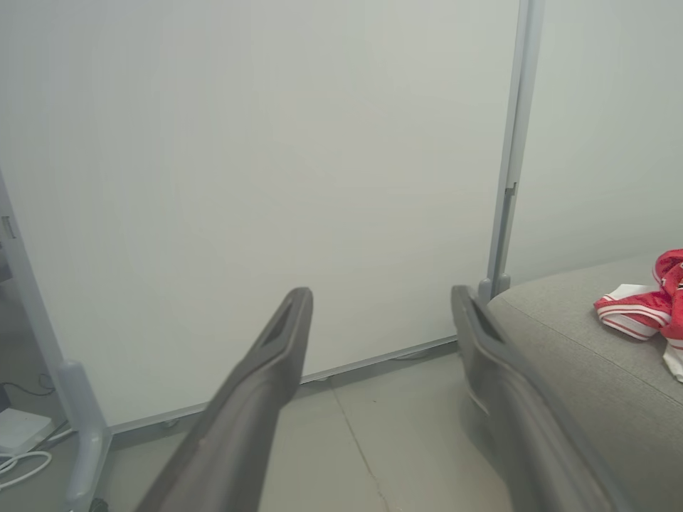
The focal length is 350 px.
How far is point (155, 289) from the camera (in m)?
0.596
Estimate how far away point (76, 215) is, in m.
0.511
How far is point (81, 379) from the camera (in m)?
0.580
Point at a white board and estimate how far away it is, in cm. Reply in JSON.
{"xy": [247, 144], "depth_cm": 58.8}
